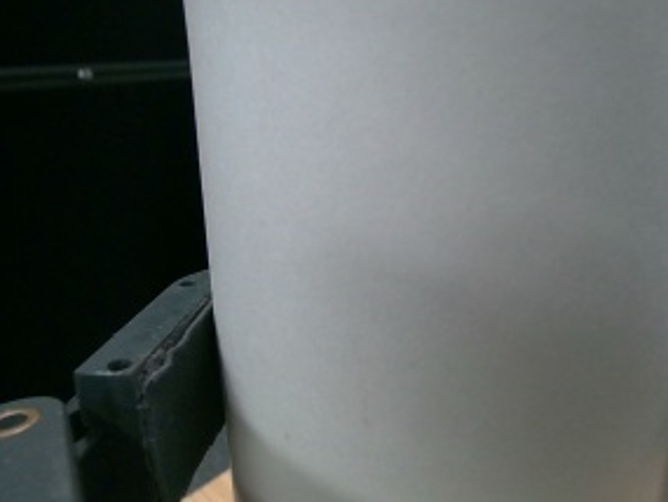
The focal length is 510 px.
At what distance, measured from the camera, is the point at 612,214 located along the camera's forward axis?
0.05m

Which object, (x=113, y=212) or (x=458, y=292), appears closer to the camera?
(x=458, y=292)

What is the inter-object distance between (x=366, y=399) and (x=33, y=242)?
1.31m

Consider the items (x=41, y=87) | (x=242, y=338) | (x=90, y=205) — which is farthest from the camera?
(x=90, y=205)

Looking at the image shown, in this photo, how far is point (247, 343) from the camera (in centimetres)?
7.0

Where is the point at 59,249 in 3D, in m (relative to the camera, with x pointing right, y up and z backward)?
(-0.616, 0.002, -1.236)

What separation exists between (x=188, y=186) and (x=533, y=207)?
1.42 metres

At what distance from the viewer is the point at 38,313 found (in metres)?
1.23

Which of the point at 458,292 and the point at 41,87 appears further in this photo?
the point at 41,87

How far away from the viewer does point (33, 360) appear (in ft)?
4.08

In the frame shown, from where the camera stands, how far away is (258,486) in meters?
0.07

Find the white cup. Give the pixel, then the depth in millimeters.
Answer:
[451, 261], 54 millimeters

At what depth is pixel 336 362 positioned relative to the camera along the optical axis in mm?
61

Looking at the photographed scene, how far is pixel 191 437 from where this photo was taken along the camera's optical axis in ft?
0.25

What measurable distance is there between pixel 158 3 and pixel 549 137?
1.38 metres

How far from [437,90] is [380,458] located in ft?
0.14

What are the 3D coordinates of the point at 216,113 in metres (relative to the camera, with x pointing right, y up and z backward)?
(-0.014, 0.017, -0.065)

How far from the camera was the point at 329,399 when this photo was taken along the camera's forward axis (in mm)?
63
